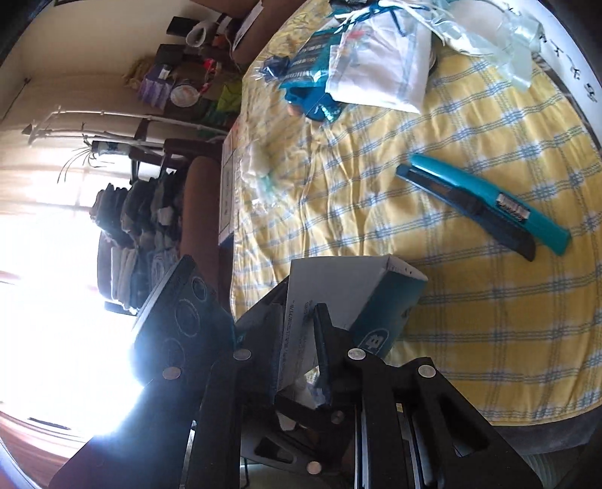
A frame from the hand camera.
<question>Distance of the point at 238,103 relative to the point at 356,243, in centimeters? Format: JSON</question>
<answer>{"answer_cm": 141.8}</answer>
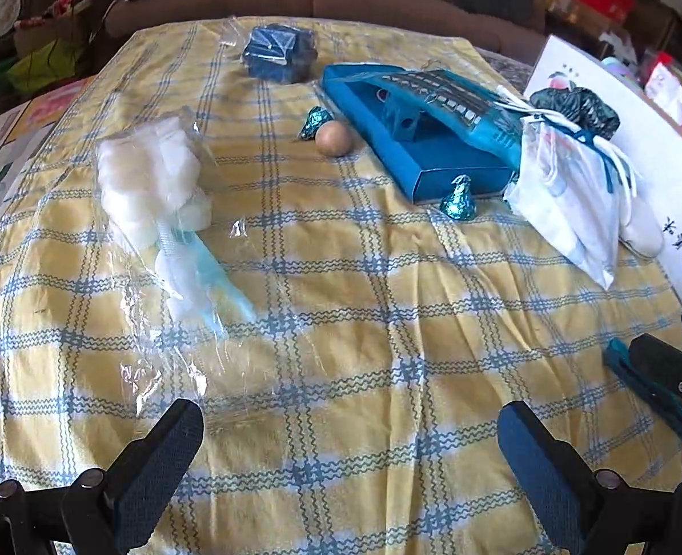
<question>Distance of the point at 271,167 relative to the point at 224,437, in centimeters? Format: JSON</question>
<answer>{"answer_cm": 14.7}</answer>
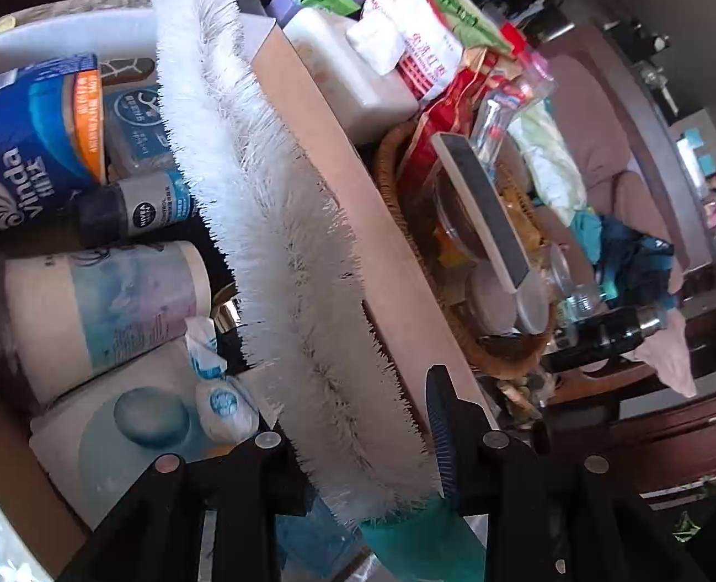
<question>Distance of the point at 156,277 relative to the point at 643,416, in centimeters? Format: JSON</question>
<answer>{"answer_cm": 323.9}</answer>
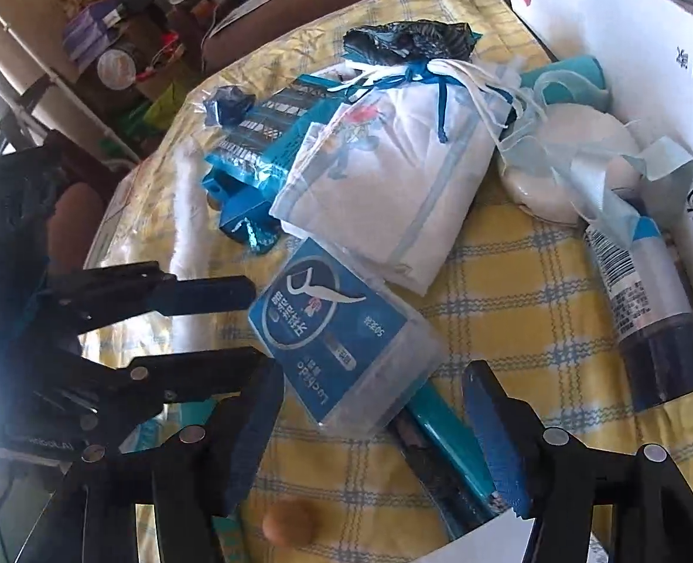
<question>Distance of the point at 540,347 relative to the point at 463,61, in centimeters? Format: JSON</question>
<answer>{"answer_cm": 15.2}</answer>
